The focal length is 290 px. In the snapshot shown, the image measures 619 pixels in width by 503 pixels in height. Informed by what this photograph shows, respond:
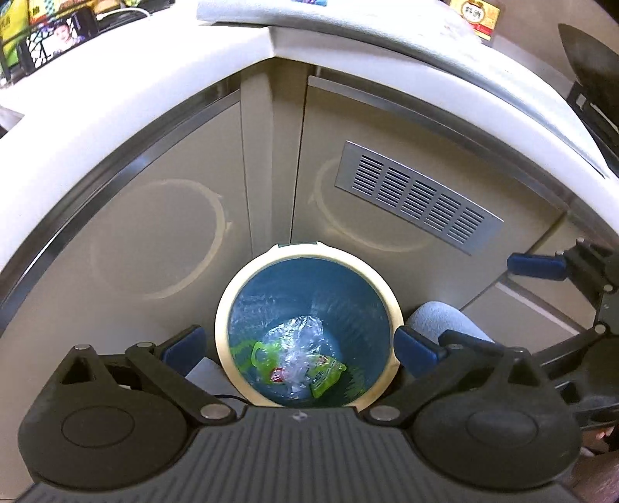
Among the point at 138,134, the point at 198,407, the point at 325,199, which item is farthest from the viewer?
the point at 325,199

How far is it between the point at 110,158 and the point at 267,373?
1.868ft

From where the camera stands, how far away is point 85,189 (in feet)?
0.523

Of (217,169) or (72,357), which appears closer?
(72,357)

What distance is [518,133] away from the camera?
199 millimetres

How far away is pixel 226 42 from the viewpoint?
0.200 meters

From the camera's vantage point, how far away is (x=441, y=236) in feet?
1.232

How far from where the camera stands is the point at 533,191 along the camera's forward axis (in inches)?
9.71

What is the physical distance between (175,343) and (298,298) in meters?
0.501

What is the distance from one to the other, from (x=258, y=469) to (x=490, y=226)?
15.08 inches

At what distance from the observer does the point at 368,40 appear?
0.208 metres

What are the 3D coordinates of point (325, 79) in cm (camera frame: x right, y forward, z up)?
(2.7, 28.3, 20.4)

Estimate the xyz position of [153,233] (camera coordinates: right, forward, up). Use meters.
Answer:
(-0.146, 0.255, 0.025)

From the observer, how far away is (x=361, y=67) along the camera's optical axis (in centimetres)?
23.6

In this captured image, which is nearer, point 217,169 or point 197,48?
point 197,48

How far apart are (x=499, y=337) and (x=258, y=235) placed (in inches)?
20.18

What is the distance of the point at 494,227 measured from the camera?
1.027 ft

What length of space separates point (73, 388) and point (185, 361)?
0.063 m

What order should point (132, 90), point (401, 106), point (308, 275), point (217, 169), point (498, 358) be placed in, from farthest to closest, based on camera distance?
point (308, 275), point (217, 169), point (401, 106), point (132, 90), point (498, 358)

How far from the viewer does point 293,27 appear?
22.4 centimetres

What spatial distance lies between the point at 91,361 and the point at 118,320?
21.9 cm

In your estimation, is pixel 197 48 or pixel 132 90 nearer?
pixel 132 90

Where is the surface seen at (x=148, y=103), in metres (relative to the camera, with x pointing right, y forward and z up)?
(-0.111, 0.165, 0.112)
